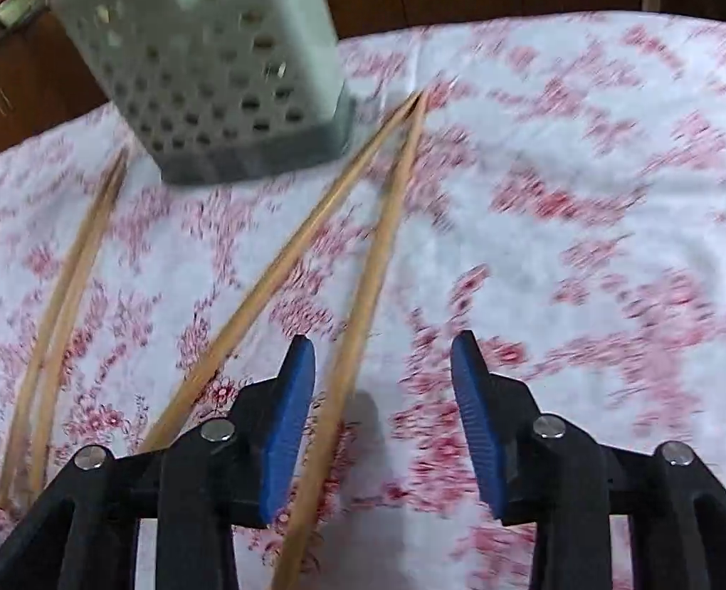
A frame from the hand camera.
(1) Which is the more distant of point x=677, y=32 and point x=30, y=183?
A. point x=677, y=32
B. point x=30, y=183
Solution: B. point x=30, y=183
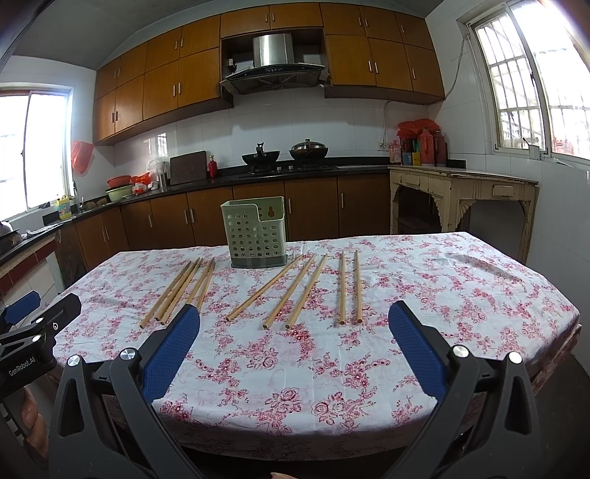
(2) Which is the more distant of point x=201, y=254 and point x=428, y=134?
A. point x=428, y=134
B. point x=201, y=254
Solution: A. point x=428, y=134
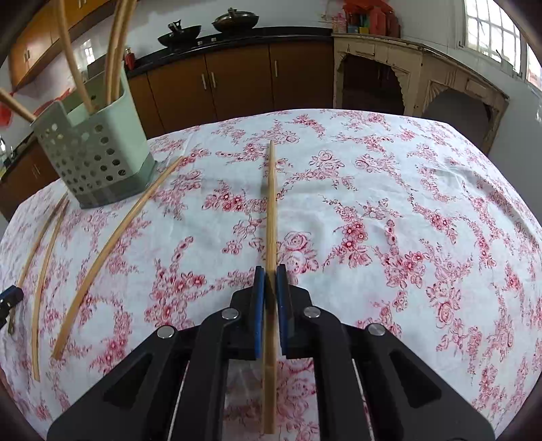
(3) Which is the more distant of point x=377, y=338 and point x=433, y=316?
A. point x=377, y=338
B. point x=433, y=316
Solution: B. point x=433, y=316
